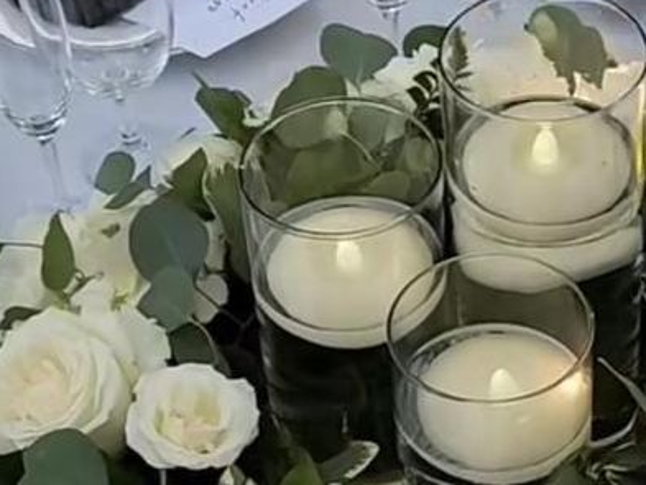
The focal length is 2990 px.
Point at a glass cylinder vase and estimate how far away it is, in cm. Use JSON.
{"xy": [554, 155], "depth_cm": 151.8}
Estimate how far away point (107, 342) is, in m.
1.489
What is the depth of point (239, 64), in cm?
187.2
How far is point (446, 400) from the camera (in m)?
1.434
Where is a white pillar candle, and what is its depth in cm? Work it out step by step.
Position in the image: (546, 161)
Edge pixels: (457, 160), (633, 163)
Size in the image = √((633 - 457)² + (163 - 160)²) = 176 px
Actual size ≈ 9.0 cm
Distance from the camera = focal length × actual size / size in the image = 2990 × 9.0 / 176 = 152.9 cm
